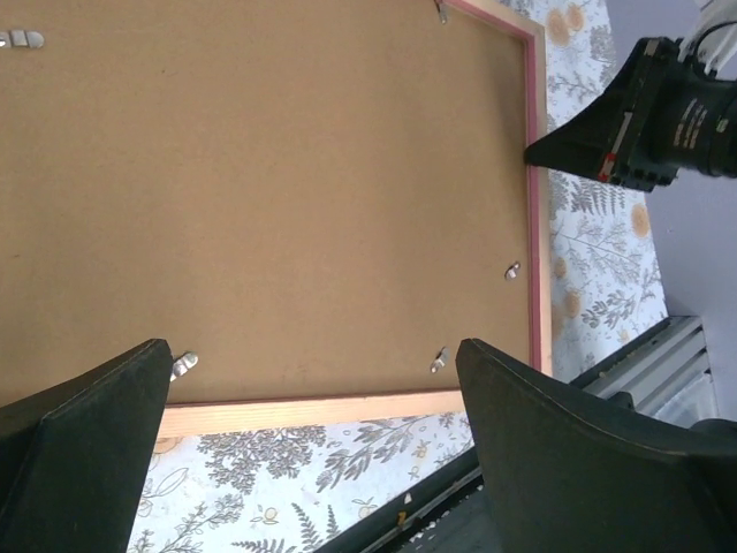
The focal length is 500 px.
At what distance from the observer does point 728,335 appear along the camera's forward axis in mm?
665

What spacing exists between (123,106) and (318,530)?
28.3cm

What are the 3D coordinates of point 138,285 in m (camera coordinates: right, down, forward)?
(-0.124, 0.005, 0.255)

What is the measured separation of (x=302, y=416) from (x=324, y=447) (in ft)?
0.113

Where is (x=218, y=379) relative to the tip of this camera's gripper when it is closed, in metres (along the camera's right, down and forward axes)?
(-0.071, 0.039, 0.130)

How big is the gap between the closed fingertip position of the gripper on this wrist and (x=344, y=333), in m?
0.186

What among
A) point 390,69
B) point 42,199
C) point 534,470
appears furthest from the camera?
point 390,69

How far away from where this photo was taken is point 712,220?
25.36 inches

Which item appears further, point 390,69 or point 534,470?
point 390,69

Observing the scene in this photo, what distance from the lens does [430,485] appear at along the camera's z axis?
0.384m

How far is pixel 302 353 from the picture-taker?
313 mm

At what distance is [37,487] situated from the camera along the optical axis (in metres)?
0.073

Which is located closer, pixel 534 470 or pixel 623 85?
pixel 534 470

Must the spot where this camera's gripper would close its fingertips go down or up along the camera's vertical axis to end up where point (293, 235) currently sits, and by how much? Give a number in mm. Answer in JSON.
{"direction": "up", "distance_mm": 46}

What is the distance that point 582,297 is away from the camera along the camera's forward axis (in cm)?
52.2

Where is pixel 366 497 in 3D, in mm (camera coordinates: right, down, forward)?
(-2, 154, 344)

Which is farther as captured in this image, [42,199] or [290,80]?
[290,80]

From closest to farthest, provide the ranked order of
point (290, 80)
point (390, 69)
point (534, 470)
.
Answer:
point (534, 470) → point (290, 80) → point (390, 69)

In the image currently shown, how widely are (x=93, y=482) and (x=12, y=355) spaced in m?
0.170

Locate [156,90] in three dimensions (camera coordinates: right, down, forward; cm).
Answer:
(-11.9, -10.4, 26.7)

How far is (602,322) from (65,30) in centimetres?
53.1

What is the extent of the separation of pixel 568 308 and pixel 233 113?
14.66 inches

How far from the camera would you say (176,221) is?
0.885 feet

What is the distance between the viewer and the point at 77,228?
239mm

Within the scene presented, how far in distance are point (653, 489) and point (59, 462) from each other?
0.090 metres

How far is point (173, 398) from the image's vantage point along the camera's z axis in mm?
262

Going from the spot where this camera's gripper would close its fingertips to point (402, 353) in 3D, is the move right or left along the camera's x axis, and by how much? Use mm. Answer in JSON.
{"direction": "right", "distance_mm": 39}
